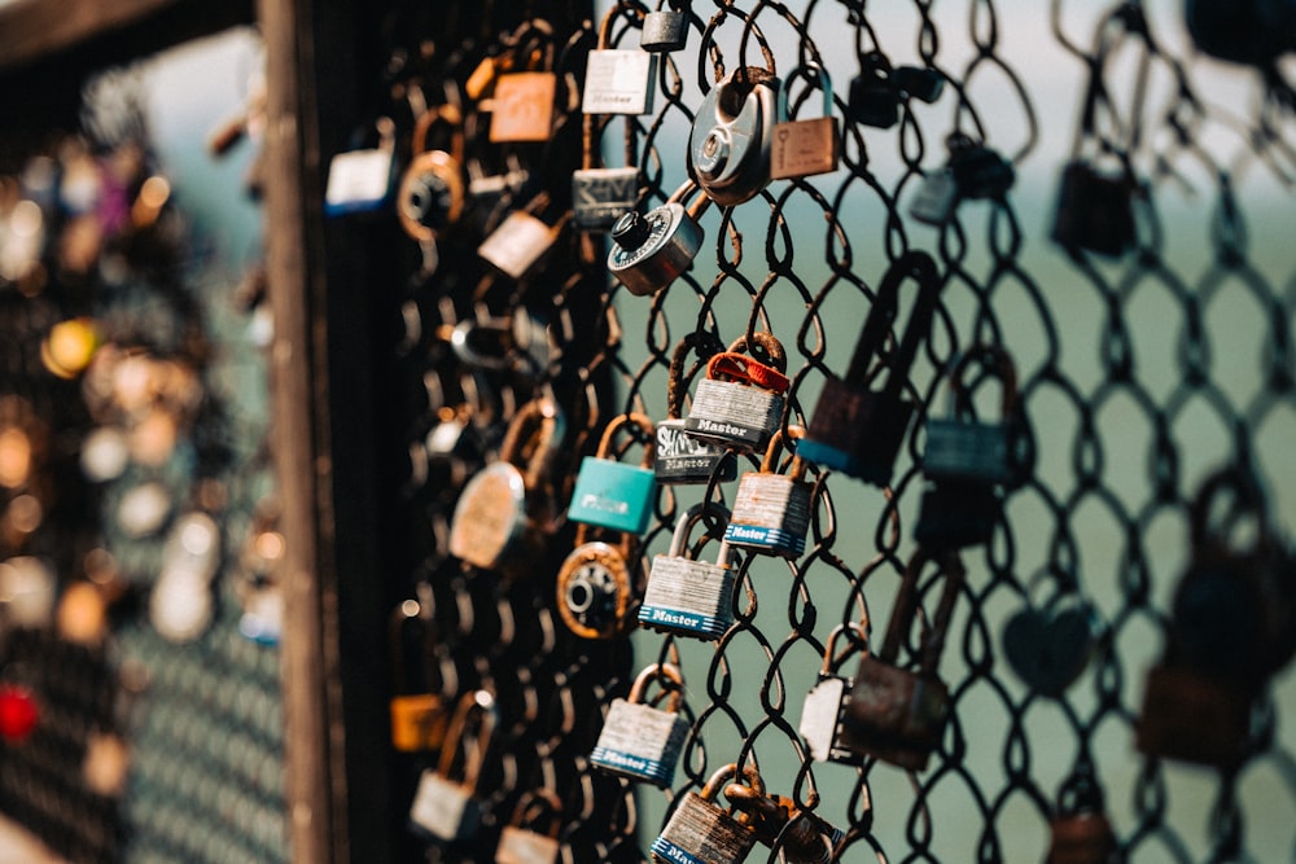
Compute the depth of the heart-shaped lock @ (x=1053, y=643) in camera coordinates. I need it in millimetres. A rough figure will do.
Answer:
approximately 753 millimetres
farther from camera: the brass padlock @ (x=903, y=693) than the round combination lock @ (x=594, y=591)?
Answer:
no
how far is it the teal padlock @ (x=617, y=483) to the black padlock @ (x=862, y=408)
I need it in millimetres. A rough figure will do.
Answer:
approximately 153 millimetres
